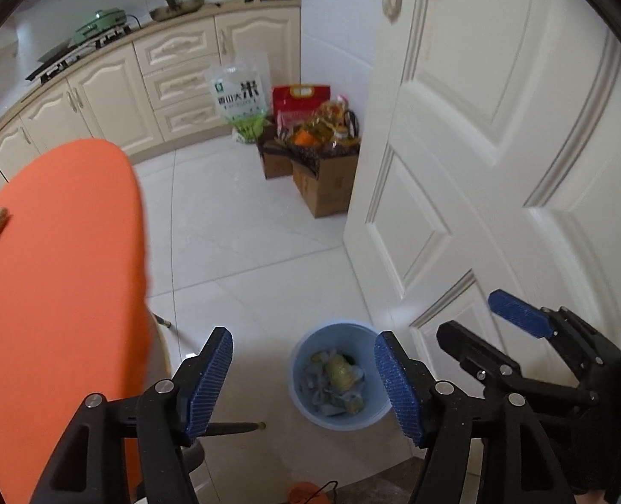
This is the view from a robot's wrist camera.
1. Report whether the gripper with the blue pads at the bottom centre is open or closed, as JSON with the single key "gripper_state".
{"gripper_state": "open"}
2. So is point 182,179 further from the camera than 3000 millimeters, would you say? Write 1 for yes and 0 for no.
0
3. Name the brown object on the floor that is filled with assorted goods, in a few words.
A cardboard box
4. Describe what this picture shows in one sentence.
A black gripper with blue pads points towards a light blue bin holding some rubbish on a tiled kitchen floor, with an orange-topped table on the left, a white door on the right, and cabinets, bags and a cardboard box of goods in the background.
